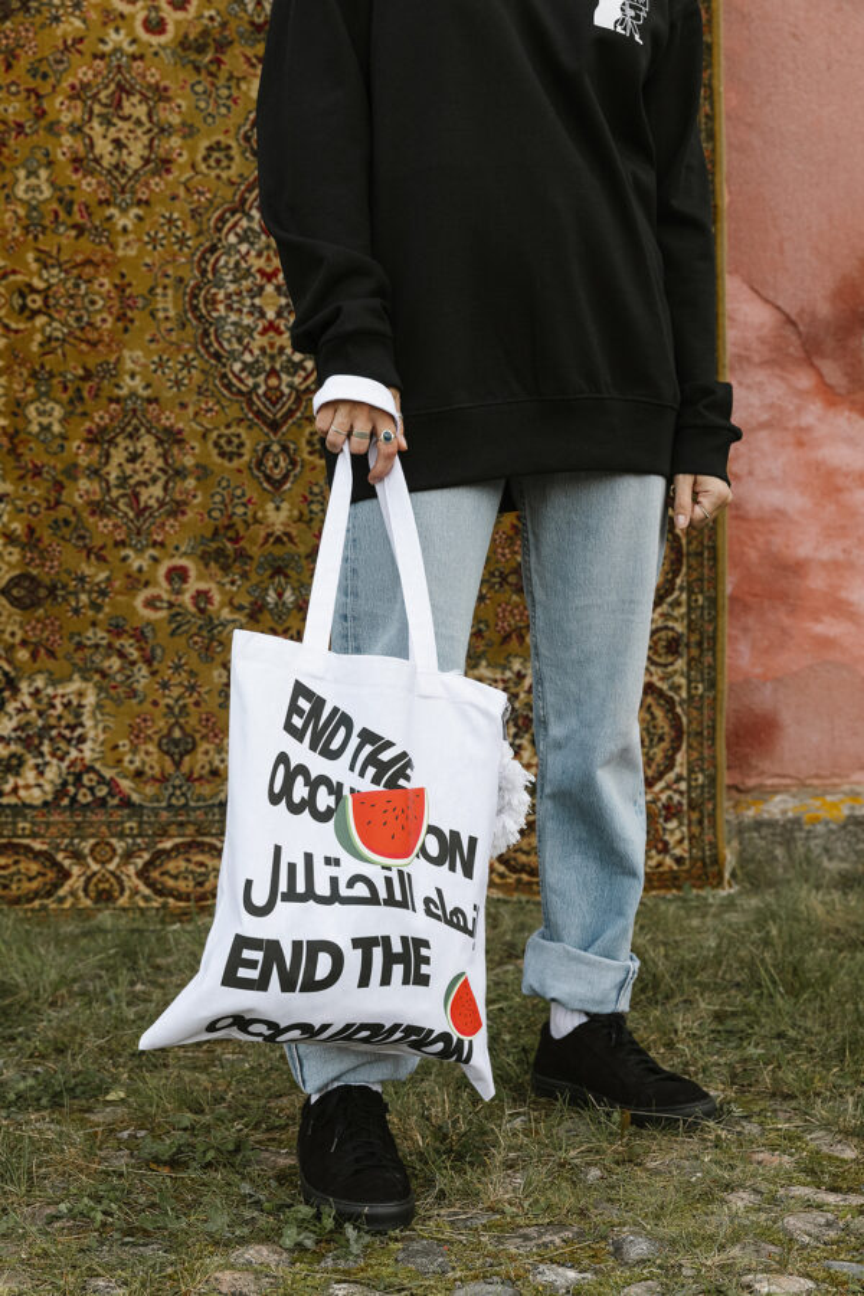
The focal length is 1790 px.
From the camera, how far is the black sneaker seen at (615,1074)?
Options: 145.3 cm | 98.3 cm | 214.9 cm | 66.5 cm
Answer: 214.9 cm
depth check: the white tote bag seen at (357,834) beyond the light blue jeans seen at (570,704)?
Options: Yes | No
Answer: No
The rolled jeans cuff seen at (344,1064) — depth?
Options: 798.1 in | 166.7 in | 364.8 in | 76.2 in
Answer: 76.2 in
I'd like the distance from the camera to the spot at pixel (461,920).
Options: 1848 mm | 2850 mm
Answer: 1848 mm
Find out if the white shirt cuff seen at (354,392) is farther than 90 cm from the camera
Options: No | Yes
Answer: Yes
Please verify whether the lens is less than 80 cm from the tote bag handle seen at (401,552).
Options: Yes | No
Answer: No
